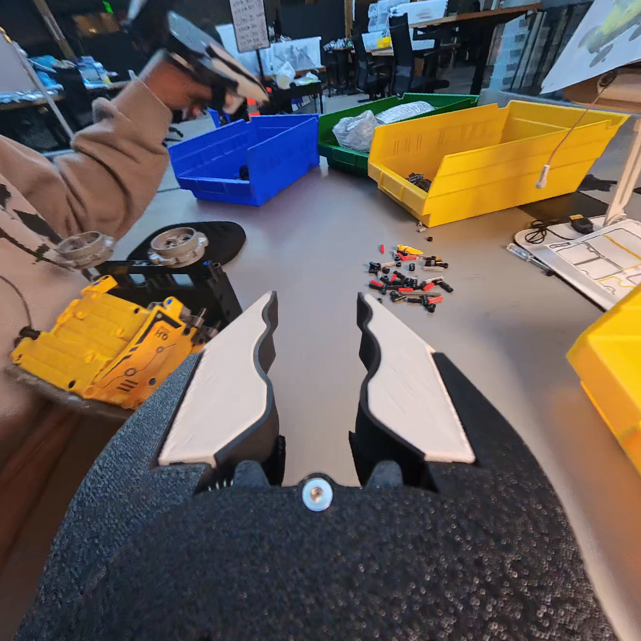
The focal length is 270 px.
what is distance of the blue bin seen at (249, 159) to the camera
I need it in centimeters. Reply in plain English.
The blue bin seen at (249, 159) sits 47 cm from the camera.
Estimate how far from the lens the spot at pixel (510, 113) is. I need it in centimeters. Reply in plain English.
The spot at pixel (510, 113) appears at a camera distance of 51 cm.
Could you estimate how far the spot at pixel (303, 290) is from the camera, in centimeters? Reply in plain English.
Seen from the camera, the spot at pixel (303, 290) lies at a depth of 34 cm.
Tell me if the spot at pixel (153, 170) is nearer to the camera than 100 cm.
yes
Straight-line distance, the spot at pixel (510, 113) to the blue bin seen at (249, 159), in centimeters? Reply in plain English.
Taking depth into account, the spot at pixel (510, 113) and the blue bin seen at (249, 159) are 50 cm apart.
Distance of the spot at pixel (337, 108) relative to the spot at pixel (254, 104), in centimeters? Reply in plain English.
The spot at pixel (254, 104) and the spot at pixel (337, 108) sit about 272 cm from each other.
